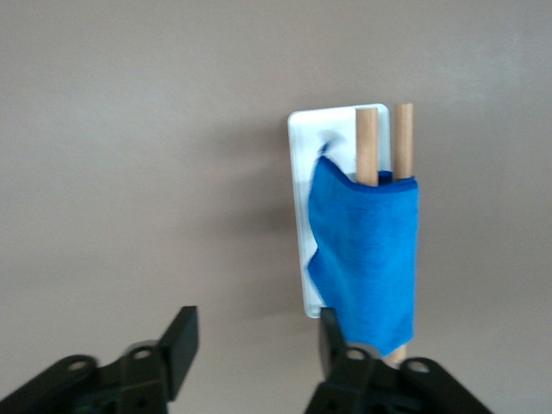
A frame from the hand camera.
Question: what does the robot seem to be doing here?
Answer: reaching for or handling the items in front of it

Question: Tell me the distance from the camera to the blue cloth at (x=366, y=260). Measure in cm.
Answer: 26.2 cm

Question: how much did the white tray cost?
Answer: i can't tell its price from a photo.

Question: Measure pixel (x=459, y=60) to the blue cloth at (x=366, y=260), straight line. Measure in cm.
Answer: 26.0 cm

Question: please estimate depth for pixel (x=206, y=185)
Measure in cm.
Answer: 36.7 cm

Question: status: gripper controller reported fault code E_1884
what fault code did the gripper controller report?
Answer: E_1884

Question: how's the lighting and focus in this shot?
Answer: the lighting is soft and a bit dim, and the picture looks slightly blurry.

